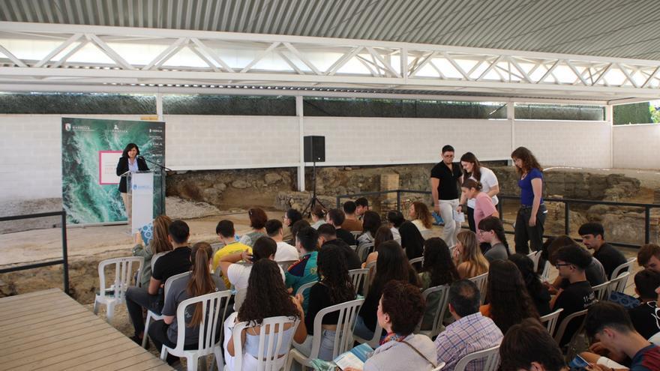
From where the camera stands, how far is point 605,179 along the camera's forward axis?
44.2ft

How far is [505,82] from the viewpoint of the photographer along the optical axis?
1064 cm

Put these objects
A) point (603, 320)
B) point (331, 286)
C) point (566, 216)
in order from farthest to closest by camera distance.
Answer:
point (566, 216) → point (331, 286) → point (603, 320)

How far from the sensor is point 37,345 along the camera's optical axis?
11.8ft

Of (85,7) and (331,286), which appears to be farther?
(85,7)

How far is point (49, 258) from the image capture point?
6.61 metres

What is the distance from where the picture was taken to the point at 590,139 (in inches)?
655

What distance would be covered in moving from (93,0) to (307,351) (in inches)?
230

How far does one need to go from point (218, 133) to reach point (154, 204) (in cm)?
423

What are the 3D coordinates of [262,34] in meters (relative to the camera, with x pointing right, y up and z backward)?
(-1.06, 2.34, -7.66)

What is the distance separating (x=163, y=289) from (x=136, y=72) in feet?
15.5

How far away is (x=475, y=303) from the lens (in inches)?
93.6

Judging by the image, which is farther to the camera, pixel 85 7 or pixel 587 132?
pixel 587 132

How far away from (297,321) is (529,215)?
328cm

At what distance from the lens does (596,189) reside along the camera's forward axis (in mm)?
13680

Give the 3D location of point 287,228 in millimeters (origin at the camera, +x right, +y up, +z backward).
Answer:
(-750, -769, -8719)

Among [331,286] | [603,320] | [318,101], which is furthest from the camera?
[318,101]

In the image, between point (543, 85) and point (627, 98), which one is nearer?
point (543, 85)

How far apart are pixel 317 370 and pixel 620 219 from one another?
9.30m

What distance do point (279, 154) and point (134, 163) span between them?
16.8 feet

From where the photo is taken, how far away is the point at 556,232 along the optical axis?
1133cm

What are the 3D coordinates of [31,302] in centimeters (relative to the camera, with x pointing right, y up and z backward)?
(-280, -110, -462)

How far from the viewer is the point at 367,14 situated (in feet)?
25.7
